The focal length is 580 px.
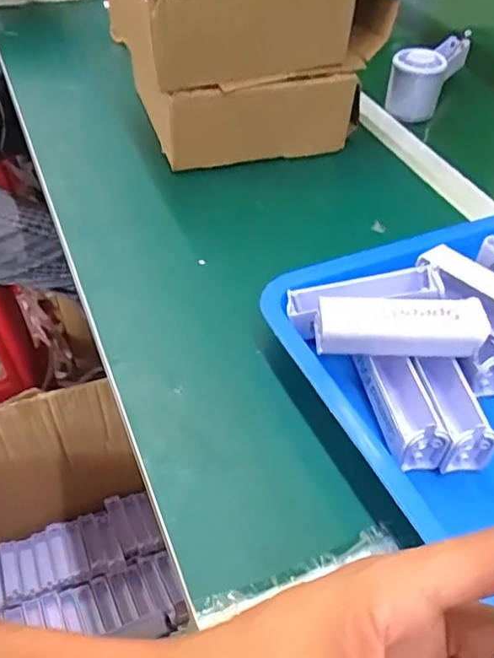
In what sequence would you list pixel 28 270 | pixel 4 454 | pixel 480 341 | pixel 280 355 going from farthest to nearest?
pixel 28 270
pixel 4 454
pixel 280 355
pixel 480 341

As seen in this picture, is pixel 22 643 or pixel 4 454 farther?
pixel 4 454

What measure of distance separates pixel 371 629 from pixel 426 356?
0.755 feet

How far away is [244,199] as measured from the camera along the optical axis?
59.6 cm

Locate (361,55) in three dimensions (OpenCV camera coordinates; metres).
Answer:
(0.109, -0.261, 0.599)

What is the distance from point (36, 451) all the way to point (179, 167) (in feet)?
1.610

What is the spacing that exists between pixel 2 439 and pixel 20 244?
300 millimetres

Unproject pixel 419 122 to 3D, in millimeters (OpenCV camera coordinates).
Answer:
(204, -242, 733)

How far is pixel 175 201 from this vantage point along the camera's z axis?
581 mm

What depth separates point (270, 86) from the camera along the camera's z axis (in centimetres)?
56.9

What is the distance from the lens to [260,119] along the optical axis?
0.585 meters

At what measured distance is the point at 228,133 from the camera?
1.913ft

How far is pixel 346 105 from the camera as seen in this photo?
60.9cm

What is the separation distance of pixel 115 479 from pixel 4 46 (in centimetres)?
67.6

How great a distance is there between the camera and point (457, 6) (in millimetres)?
1164

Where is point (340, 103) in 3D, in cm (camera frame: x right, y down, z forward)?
(9.1, -21.9, 60.5)

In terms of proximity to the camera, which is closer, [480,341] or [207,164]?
[480,341]

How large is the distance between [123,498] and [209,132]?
25.43 inches

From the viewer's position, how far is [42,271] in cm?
93.3

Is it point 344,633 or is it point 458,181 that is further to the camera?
point 458,181

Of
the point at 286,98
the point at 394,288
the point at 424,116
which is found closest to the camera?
the point at 394,288

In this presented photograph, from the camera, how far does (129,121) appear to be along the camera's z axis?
2.257 feet

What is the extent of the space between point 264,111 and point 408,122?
227 mm
